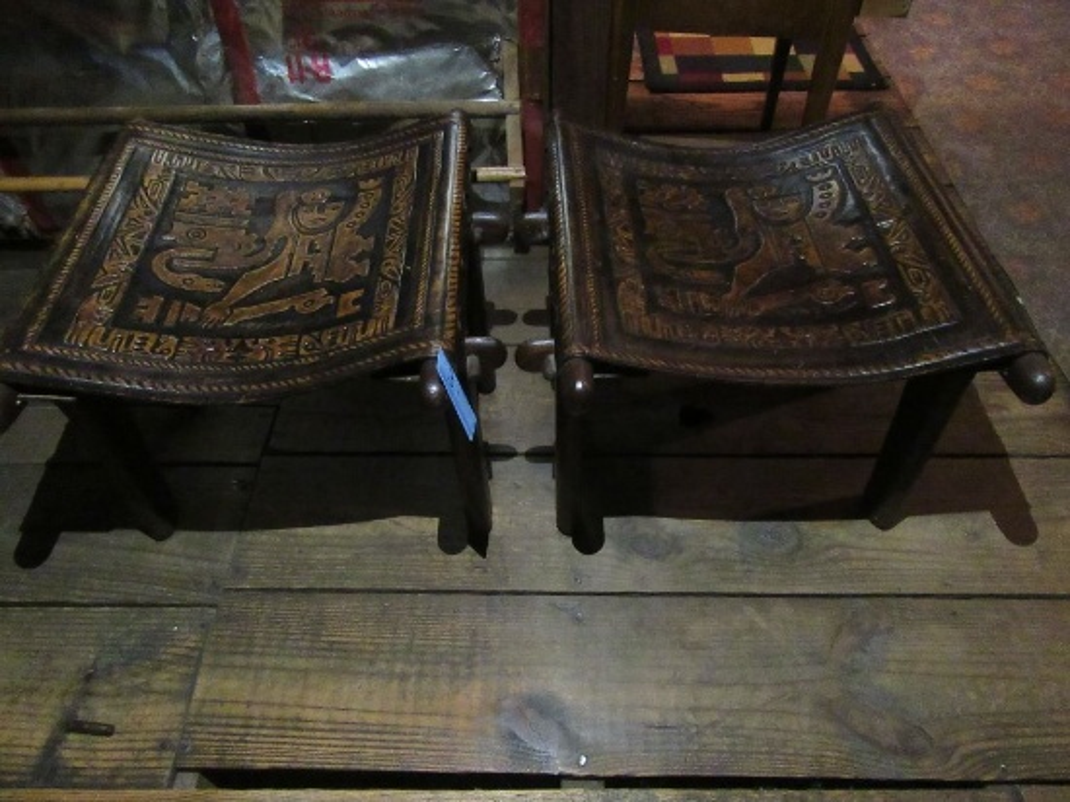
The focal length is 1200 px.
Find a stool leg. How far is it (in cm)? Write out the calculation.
Pixel: (572, 460)
Edges: (569, 361), (580, 551)
Apparent size = √((580 − 569)² + (551 − 361)²) = 190 px
Physical size ≈ 19.1 cm
Depth = focal length × physical size / apparent size = 1200 × 19.1 / 190 = 120.6 cm
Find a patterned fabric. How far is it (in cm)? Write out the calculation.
Pixel: (740, 63)
Edges: (641, 59), (880, 72)
Apparent size = √((880 − 641)² + (72 − 59)²) = 239 px
Physical size ≈ 38.6 cm
Depth = focal length × physical size / apparent size = 1200 × 38.6 / 239 = 193.8 cm
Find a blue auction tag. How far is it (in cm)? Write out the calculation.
Pixel: (456, 394)
Edges: (438, 353), (473, 437)
Apparent size = √((473 − 438)² + (437 − 353)²) = 91 px
Physical size ≈ 8.3 cm
Depth = focal length × physical size / apparent size = 1200 × 8.3 / 91 = 109.5 cm
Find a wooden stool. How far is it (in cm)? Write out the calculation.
Pixel: (771, 287)
Edges: (553, 271), (1024, 310)
Apparent size = √((1024 − 553)² + (310 − 271)²) = 473 px
Physical size ≈ 46.5 cm
Depth = focal length × physical size / apparent size = 1200 × 46.5 / 473 = 118.0 cm
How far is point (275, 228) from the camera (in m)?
1.250
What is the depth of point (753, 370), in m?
1.079
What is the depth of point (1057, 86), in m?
1.864
